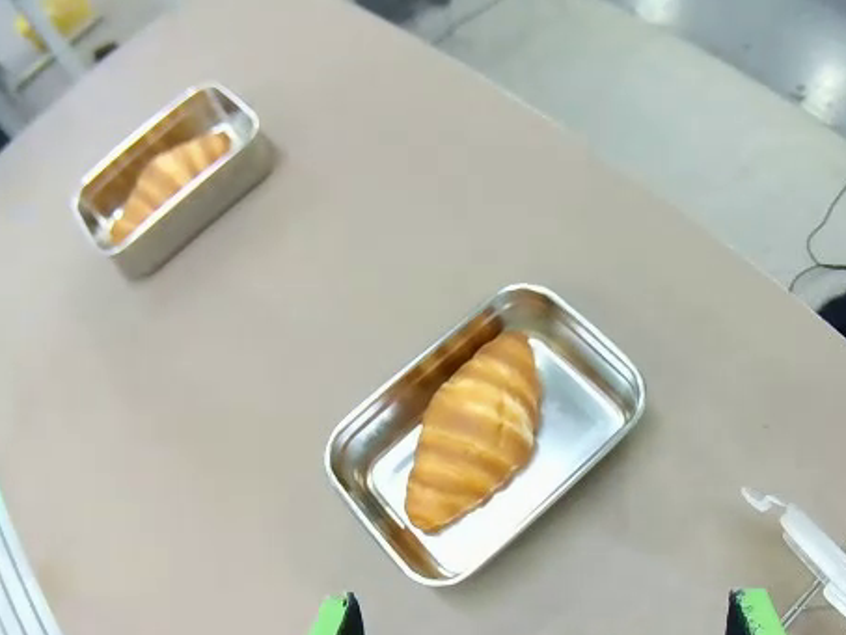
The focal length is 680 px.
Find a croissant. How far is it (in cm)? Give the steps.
Position in the image: (483, 416)
Edge pixels: (406, 503), (535, 374)
Size in pixels = sqrt((535 - 406)^2 + (503 - 374)^2) = 182 px
True size: about 11.8 cm
Depth = focal length * true size / size in pixels = 680 * 11.8 / 182 = 44.1 cm
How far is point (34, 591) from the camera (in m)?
0.610
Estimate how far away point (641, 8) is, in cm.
187.9
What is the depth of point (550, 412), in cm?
45.8
